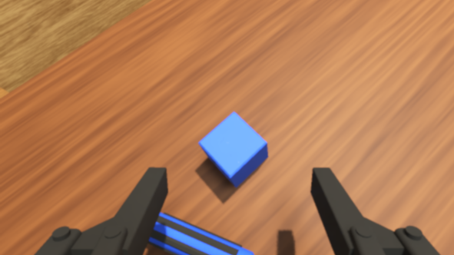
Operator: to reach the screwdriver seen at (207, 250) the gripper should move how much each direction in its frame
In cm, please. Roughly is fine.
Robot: You'd move 2 centimeters to the left, 5 centimeters down and 1 centimeter forward.
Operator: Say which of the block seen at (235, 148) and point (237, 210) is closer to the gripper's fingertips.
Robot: closer: the block seen at (235, 148)
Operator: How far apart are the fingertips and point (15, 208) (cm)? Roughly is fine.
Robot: 17 centimeters in a straight line.
